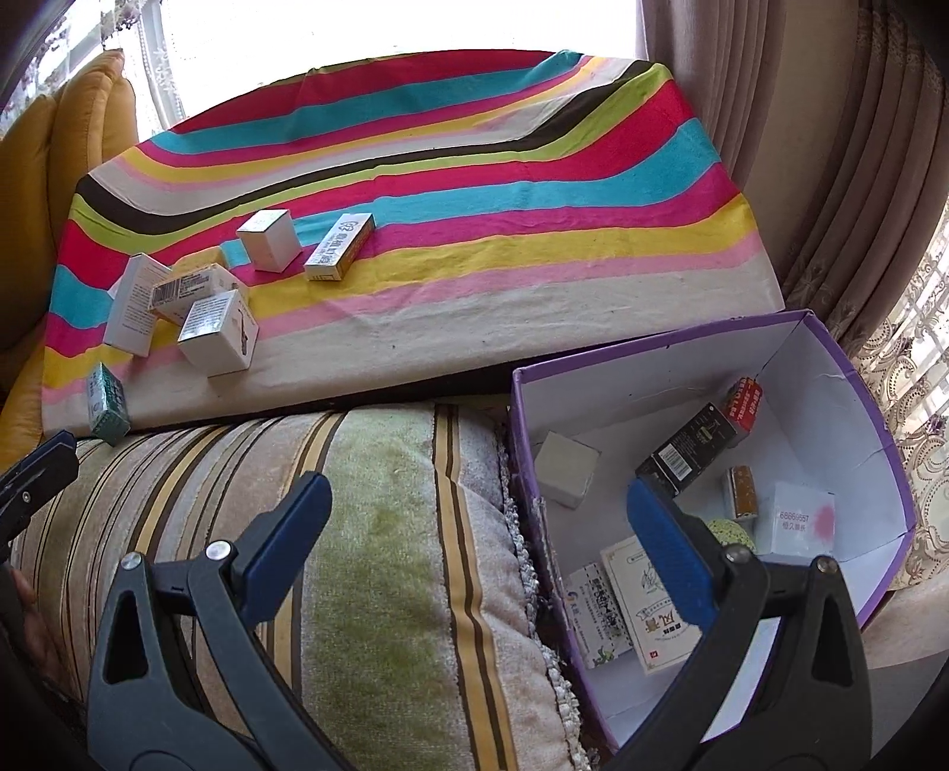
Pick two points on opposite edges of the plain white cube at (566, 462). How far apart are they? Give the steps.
Physical size ≈ 4.6 cm
Edge pixels: (551, 500), (575, 441)
Size in pixels = √((575 - 551)² + (500 - 441)²) = 64 px
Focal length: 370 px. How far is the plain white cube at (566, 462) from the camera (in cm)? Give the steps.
Distance = focal length · physical size / size in pixels = 370 · 4.6 / 64 = 26.6 cm
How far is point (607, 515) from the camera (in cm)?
24.9
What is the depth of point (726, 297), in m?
0.247
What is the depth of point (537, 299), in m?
0.241
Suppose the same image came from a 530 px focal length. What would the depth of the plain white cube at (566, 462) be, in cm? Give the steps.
Distance = focal length · physical size / size in pixels = 530 · 4.6 / 64 = 38.1 cm
